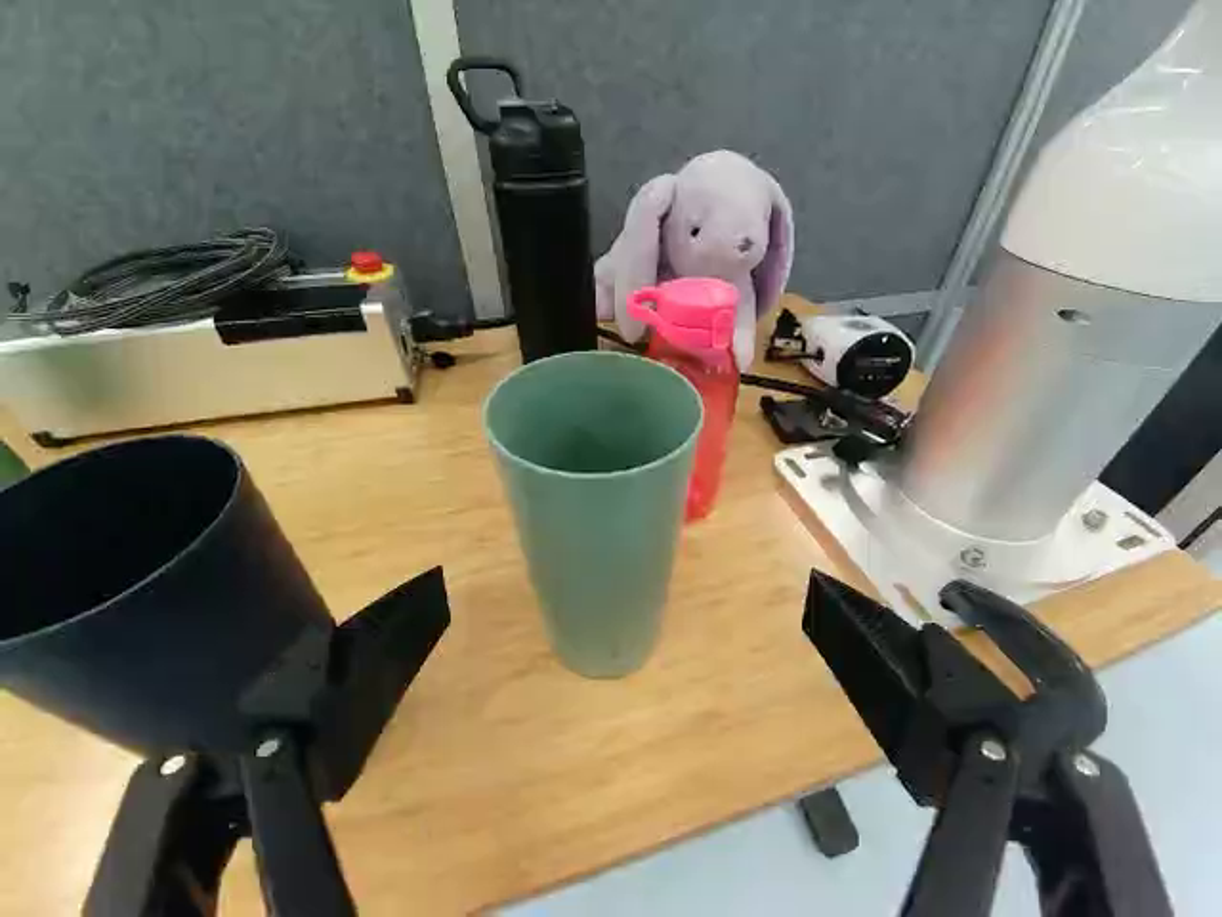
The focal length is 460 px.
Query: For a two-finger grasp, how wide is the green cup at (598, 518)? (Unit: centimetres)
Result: Around 7.2 cm, I'd say.
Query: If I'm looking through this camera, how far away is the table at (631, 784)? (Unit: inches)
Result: Close to 9.0 in.
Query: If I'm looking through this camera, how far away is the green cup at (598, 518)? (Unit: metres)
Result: The depth is 0.164 m.
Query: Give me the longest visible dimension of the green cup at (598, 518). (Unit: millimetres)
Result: It's 151 mm long.
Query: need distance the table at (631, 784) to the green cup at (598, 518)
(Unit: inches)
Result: Best guess: 6.1 in.
